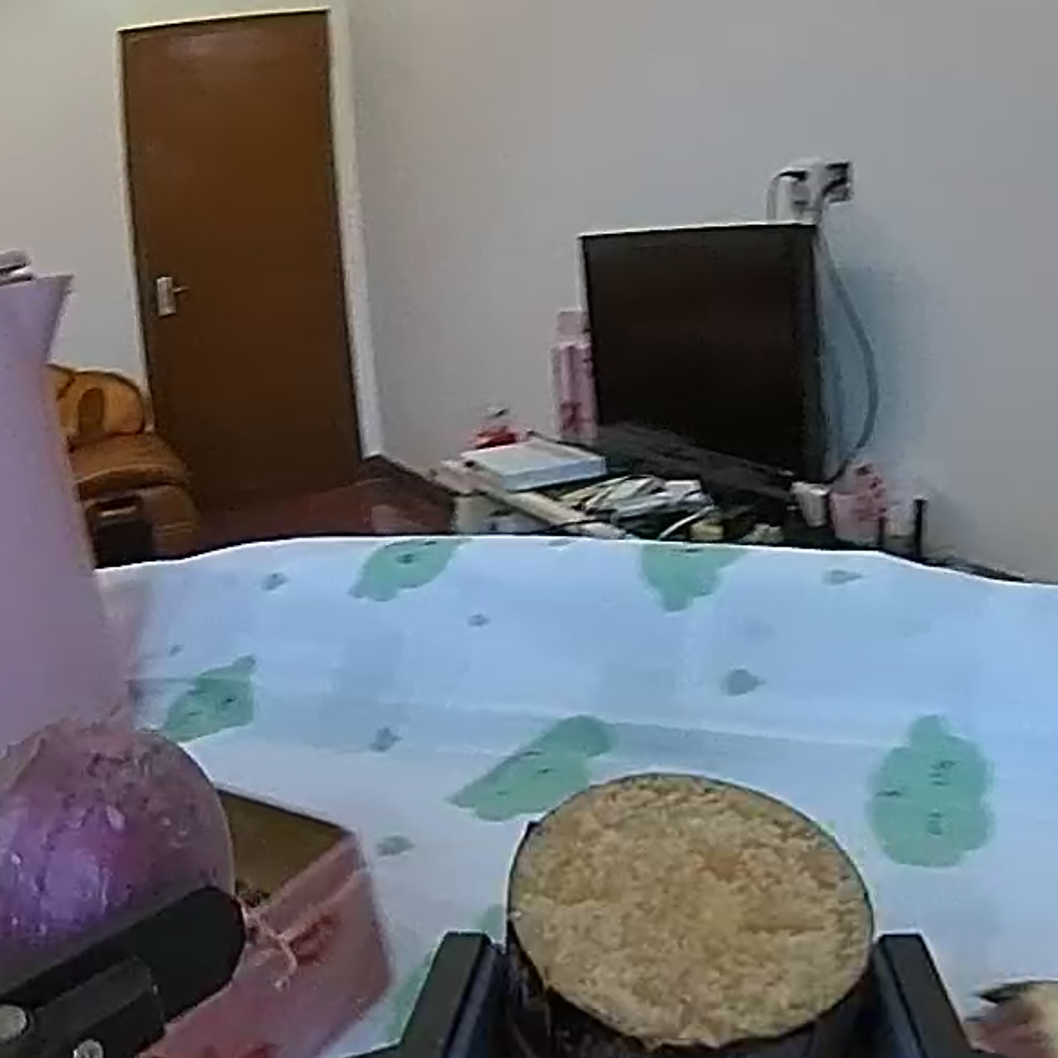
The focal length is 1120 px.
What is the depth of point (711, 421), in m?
2.049
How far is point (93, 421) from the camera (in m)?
3.444
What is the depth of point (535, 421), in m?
3.029
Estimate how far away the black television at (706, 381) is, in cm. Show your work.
True span ≈ 47.0 cm
Edges: (698, 226), (712, 474)
Span in pixels = √((712 − 698)² + (474 − 226)²) = 248 px
Distance from the camera = focal length × true span / span in pixels = 1120 × 47.0 / 248 = 212.3 cm
